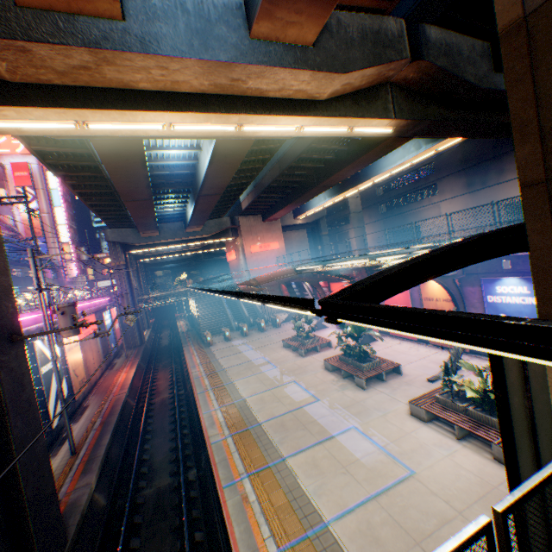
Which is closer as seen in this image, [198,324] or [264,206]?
[198,324]

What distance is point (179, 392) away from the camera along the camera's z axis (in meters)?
21.1

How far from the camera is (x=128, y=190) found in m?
18.4

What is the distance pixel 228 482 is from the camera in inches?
382

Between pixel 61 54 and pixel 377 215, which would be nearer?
pixel 61 54

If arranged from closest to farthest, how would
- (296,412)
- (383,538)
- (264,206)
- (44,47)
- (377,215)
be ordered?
(44,47), (383,538), (296,412), (264,206), (377,215)

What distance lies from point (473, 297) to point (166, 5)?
59.3 ft

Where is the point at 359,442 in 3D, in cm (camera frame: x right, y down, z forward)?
(316, 633, 1047)

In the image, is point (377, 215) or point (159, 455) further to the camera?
point (377, 215)

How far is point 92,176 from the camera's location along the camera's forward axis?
19.4 m

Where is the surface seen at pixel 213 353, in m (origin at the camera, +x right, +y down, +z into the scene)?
(-5.98, 7.38, 26.38)

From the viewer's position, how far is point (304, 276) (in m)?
33.1

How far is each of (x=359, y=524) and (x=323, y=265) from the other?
23.8 feet

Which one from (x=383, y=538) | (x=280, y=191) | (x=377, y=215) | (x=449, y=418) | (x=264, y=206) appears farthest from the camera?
(x=377, y=215)

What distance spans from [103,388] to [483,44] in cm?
3121

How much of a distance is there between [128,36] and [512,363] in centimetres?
1051

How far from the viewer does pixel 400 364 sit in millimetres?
15281

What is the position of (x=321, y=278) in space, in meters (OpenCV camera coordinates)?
(4.61, 0.22, 28.09)

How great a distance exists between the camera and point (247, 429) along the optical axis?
12664 millimetres

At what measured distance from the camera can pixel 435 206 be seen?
38.8 m

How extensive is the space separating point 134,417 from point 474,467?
63.9 ft

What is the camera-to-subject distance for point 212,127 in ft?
31.7

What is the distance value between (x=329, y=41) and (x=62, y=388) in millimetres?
18134
